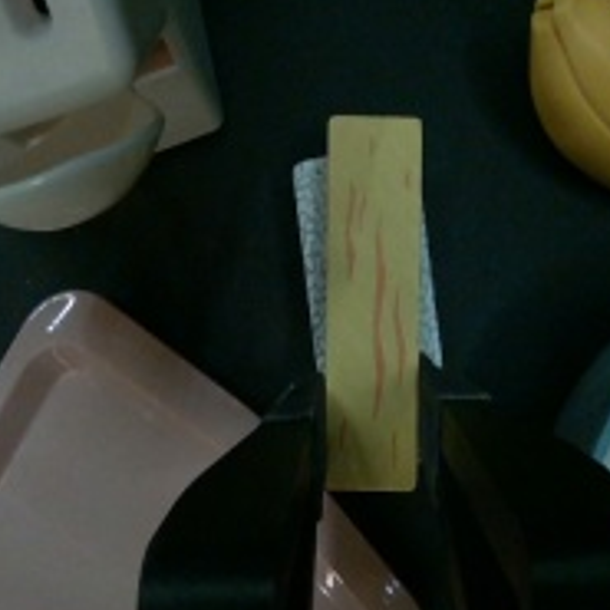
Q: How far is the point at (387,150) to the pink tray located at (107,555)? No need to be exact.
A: about 124 mm
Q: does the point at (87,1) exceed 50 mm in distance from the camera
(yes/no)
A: yes
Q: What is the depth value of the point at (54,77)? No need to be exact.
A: about 71 mm
